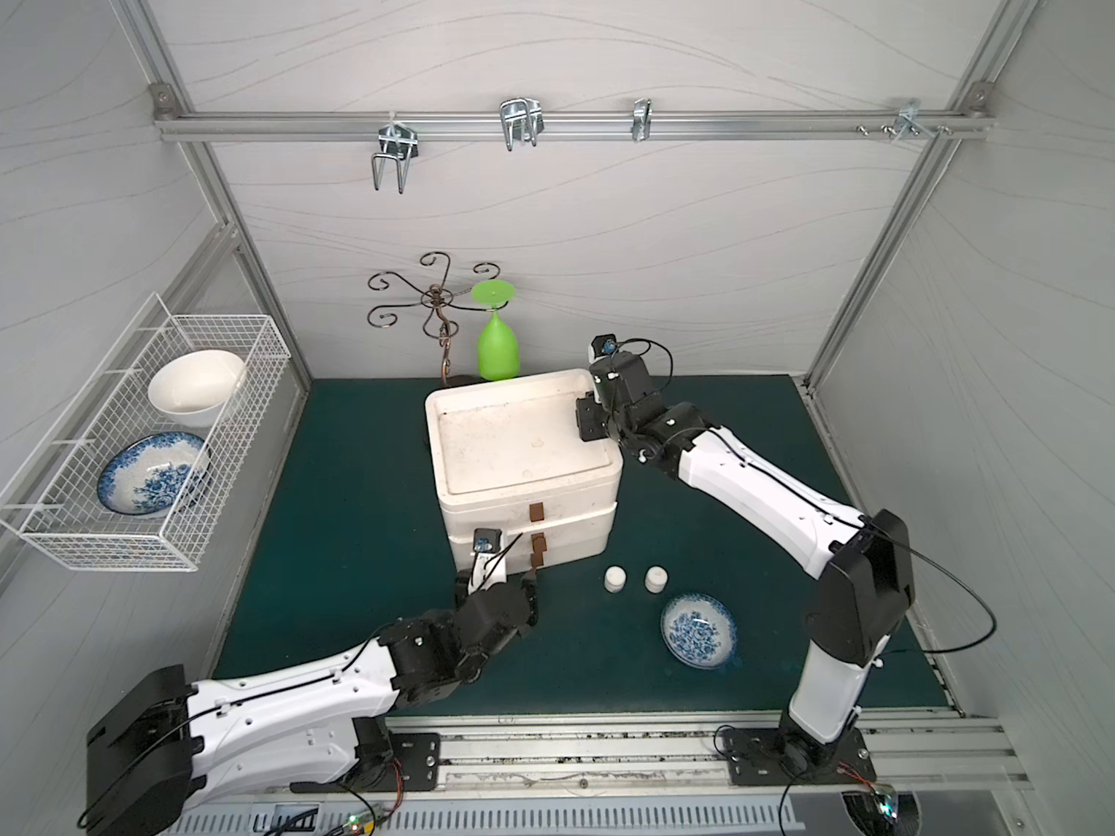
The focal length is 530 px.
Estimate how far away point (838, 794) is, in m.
0.726
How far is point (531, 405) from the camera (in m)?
0.869
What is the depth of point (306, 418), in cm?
118.5
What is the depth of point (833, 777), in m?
0.737
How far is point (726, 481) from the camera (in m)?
0.555
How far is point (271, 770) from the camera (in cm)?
53.2
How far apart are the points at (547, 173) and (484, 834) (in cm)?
100.1
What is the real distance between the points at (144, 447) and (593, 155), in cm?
78.0
